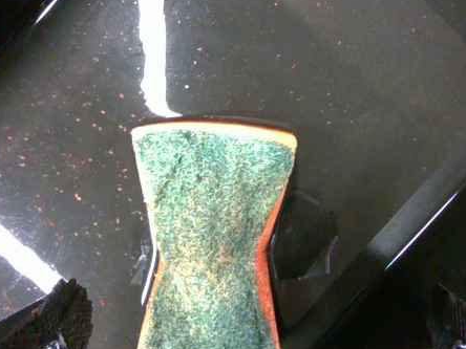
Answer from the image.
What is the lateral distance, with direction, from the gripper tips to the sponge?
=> Left 23 mm.
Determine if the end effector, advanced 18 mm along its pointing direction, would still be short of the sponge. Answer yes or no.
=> Yes.
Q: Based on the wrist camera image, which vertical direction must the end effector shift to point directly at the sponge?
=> Up.
